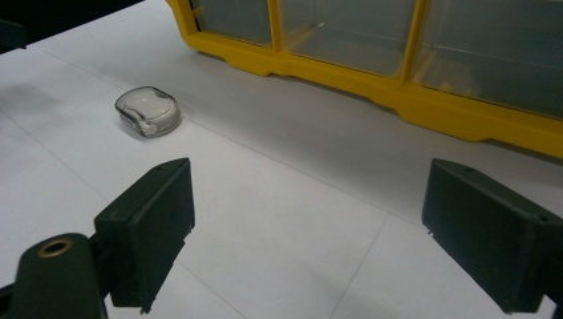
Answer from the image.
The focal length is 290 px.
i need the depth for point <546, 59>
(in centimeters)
16.3 centimeters
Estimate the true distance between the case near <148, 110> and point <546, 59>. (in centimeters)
27.4 centimeters
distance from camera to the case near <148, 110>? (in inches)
9.5 inches
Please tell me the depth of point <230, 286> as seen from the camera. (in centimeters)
15.3 centimeters
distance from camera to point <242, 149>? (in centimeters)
22.5 centimeters
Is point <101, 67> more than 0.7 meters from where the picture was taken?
no
